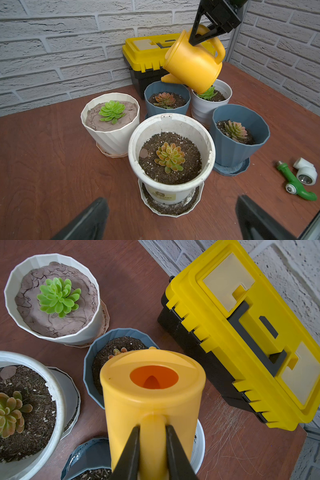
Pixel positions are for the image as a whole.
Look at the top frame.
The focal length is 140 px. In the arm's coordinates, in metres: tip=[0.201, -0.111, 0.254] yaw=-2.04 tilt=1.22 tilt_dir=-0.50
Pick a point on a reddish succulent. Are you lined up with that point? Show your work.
Reddish succulent: at (164, 99)
Going straight down, the gripper lands at: (162, 239)
Offset right in the picture ≈ -0.014 m
Offset up in the picture ≈ 0.300 m
Picture right, in the arm's axes = (cos(yaw), sin(yaw)) = (cos(-2.04), sin(-2.04)) = (-0.452, -0.892)
Picture up, in the arm's axes = (-sin(yaw), cos(yaw)) = (0.892, -0.452)
Move = offset right × picture right + offset up × picture up = -0.014 × (-0.452, -0.892) + 0.300 × (0.892, -0.452) = (0.274, -0.123) m
Goal = tip + move = (0.201, -0.111) + (0.274, -0.123) = (0.475, -0.234) m
Distance to move = √(0.274² + (-0.123)²) = 0.300 m
Lined up (within 0.02 m)? 0.300 ≥ 0.02, so no
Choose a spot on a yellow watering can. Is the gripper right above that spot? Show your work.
Yellow watering can: at (191, 63)
Going straight down, the gripper lands at: (162, 239)
Offset right in the picture ≈ 0.045 m
Offset up in the picture ≈ 0.278 m
Picture right, in the arm's axes = (cos(yaw), sin(yaw)) = (cos(-2.04), sin(-2.04)) = (-0.452, -0.892)
Picture up, in the arm's axes = (-sin(yaw), cos(yaw)) = (0.892, -0.452)
Move = offset right × picture right + offset up × picture up = 0.045 × (-0.452, -0.892) + 0.278 × (0.892, -0.452) = (0.228, -0.166) m
Goal = tip + move = (0.201, -0.111) + (0.228, -0.166) = (0.429, -0.277) m
Distance to move = √(0.228² + (-0.166)²) = 0.282 m
Lined up (within 0.02 m)? 0.282 ≥ 0.02, so no
